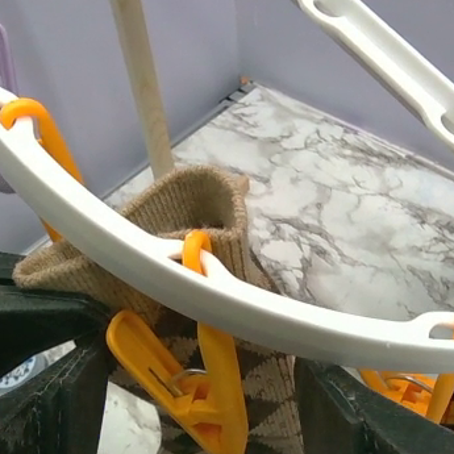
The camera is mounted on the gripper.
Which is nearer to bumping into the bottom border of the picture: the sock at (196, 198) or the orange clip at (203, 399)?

the orange clip

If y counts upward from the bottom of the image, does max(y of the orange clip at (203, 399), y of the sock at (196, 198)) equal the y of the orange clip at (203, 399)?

no

